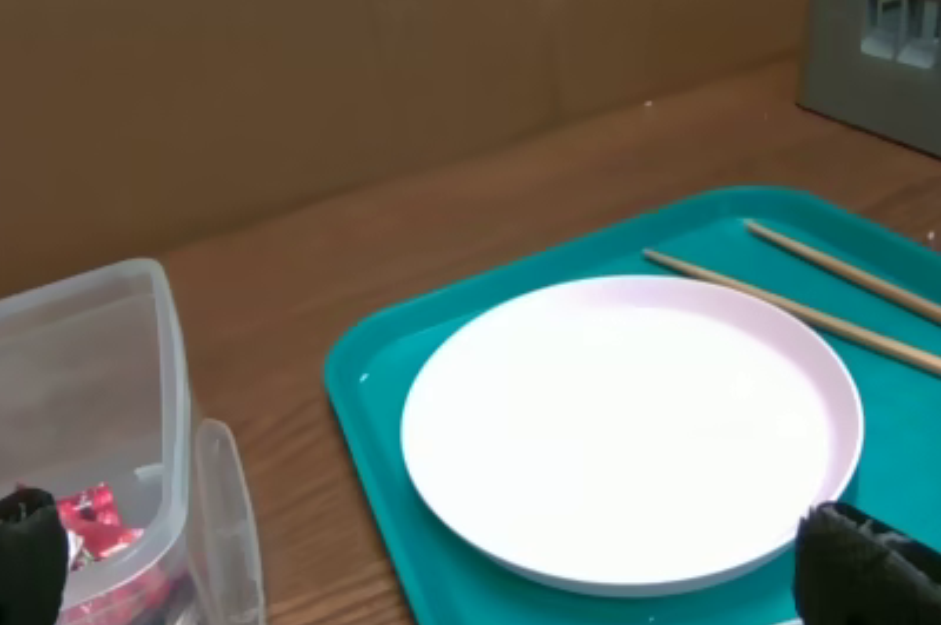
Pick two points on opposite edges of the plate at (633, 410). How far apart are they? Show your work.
True span ≈ 17.8 cm
Edge pixels: (403, 435), (862, 435)
Span in pixels = 862 − 403 = 459 px
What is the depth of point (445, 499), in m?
0.300
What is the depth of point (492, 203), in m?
0.558
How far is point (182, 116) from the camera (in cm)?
56.1
